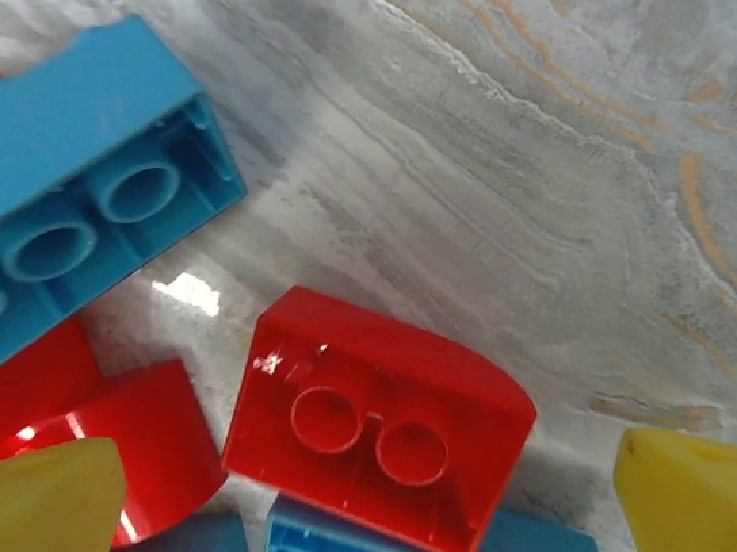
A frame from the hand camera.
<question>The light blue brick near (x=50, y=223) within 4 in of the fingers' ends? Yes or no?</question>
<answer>yes</answer>
